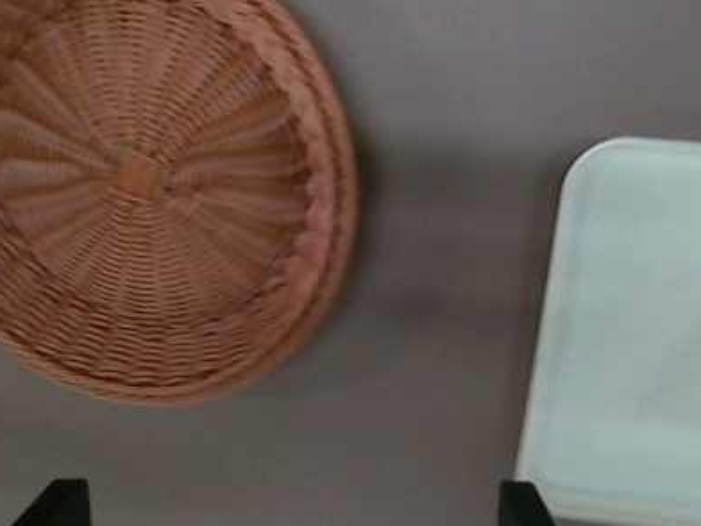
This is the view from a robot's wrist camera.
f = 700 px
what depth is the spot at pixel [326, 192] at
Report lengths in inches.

15.9 in

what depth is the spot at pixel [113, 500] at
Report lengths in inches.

22.1 in

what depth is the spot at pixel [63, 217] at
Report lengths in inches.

18.7 in

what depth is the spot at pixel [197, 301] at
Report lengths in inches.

18.8 in

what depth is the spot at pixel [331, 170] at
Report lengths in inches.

15.3 in

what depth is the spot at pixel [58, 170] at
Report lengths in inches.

18.3 in

